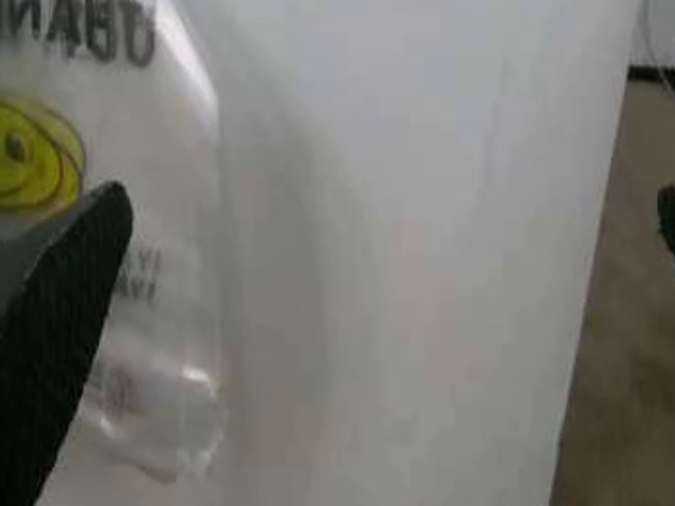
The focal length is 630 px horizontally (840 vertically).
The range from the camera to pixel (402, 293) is 57.5cm.
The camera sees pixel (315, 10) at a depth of 48.4cm.
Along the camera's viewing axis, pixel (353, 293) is 56.6cm out.
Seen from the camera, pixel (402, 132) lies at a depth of 52.8cm.
